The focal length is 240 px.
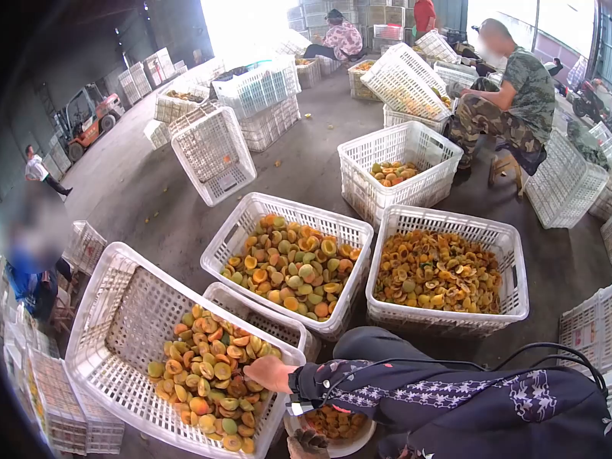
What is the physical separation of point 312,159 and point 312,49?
1944 mm

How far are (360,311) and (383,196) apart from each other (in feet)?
1.43

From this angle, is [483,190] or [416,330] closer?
[416,330]

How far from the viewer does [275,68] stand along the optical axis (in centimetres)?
124.9

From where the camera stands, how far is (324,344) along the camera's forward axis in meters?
0.78

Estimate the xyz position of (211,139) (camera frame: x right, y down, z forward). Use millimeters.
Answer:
(-615, -571, 1337)

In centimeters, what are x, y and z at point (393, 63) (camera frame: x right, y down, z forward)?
(43.7, -91.9, 98.1)

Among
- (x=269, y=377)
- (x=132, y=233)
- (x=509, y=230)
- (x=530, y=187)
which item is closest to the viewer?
(x=269, y=377)

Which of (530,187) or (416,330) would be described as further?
(530,187)

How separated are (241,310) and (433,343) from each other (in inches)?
29.48

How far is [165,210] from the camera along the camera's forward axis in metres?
1.46

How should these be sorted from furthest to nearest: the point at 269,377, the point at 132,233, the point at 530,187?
the point at 132,233
the point at 530,187
the point at 269,377

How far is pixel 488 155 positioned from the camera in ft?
3.82

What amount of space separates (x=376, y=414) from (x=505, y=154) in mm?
1734

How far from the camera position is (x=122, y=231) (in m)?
1.43

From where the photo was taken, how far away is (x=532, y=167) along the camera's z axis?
0.75m

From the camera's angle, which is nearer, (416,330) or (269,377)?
(269,377)

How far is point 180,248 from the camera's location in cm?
118.1

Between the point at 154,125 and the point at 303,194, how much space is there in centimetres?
210.6

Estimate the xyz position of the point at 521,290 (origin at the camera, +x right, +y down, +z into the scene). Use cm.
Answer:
(65.3, 18.6, 47.4)

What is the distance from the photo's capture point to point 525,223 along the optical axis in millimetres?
882

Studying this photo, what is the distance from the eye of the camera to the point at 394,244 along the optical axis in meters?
0.80

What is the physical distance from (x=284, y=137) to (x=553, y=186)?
1.81 m
